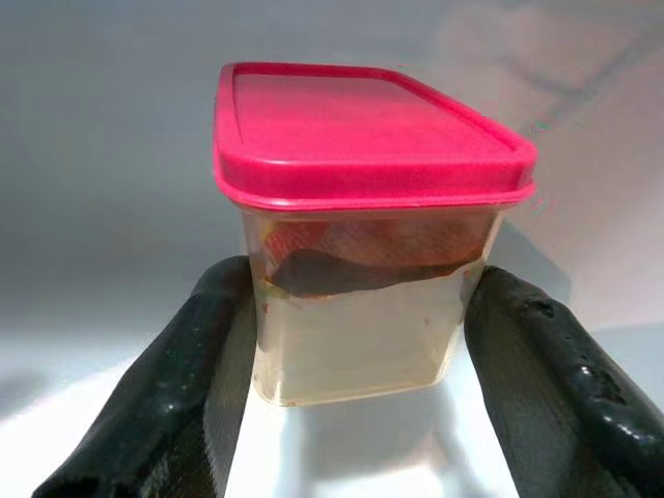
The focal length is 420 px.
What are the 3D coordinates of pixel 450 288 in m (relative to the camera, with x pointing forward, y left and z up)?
(0.091, -0.026, -0.010)

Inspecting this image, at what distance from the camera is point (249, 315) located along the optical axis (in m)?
0.09

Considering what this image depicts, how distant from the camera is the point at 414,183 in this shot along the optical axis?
0.07m

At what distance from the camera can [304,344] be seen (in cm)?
9.5

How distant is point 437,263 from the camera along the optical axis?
0.09 metres

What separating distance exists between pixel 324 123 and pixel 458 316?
0.05 m

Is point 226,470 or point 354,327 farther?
point 354,327

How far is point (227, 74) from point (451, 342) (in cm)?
9.7

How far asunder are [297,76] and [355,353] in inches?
3.48

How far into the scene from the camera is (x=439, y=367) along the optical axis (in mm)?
109

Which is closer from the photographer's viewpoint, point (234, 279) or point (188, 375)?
point (188, 375)

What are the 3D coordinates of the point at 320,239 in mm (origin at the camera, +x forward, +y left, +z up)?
(75, 2, 1)

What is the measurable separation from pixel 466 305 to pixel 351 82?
80 millimetres

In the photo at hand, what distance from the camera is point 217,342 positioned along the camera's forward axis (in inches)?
2.64

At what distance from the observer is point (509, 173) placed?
73mm

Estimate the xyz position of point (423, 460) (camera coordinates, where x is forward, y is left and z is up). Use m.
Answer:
(0.193, -0.043, -0.100)

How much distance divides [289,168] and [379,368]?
0.06 m

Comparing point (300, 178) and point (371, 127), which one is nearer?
point (300, 178)

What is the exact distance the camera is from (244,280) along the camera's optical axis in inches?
3.46

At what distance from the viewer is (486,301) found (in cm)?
9.1

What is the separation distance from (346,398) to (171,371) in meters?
0.06
